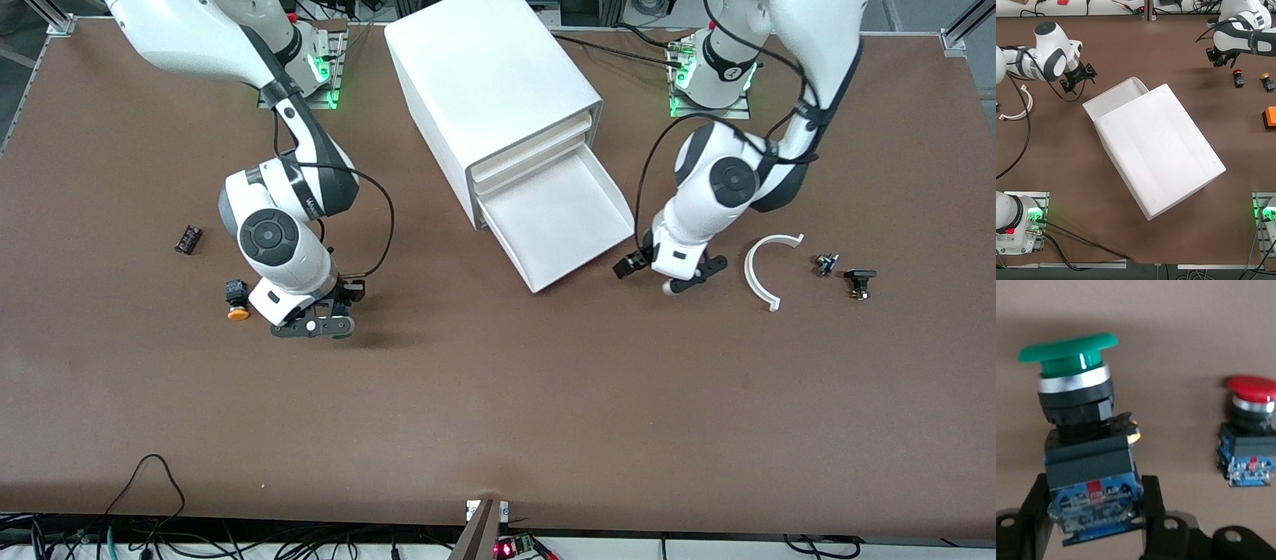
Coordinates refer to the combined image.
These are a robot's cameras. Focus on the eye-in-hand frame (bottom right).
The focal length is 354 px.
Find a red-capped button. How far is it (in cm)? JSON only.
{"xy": [1251, 431], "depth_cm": 25.7}
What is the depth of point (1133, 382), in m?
0.26
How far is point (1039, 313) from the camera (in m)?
0.25
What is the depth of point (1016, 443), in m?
0.27
